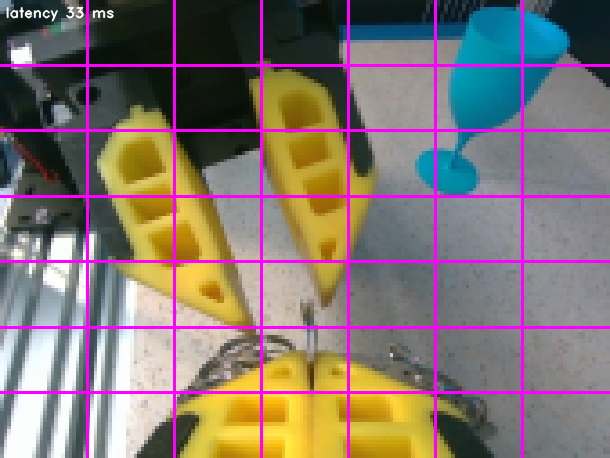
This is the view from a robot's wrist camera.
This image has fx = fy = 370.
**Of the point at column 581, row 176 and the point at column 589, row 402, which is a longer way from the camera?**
the point at column 581, row 176

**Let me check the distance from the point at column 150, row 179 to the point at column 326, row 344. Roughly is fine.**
approx. 243mm

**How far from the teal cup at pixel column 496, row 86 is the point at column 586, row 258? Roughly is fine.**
approx. 210mm

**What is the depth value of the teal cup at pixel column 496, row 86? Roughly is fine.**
approx. 314mm

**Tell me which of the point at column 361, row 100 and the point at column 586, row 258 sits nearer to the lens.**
the point at column 586, row 258

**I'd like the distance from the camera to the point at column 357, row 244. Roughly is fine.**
approx. 371mm

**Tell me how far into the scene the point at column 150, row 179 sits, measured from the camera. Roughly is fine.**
approx. 97mm

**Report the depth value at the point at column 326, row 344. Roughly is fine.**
approx. 307mm

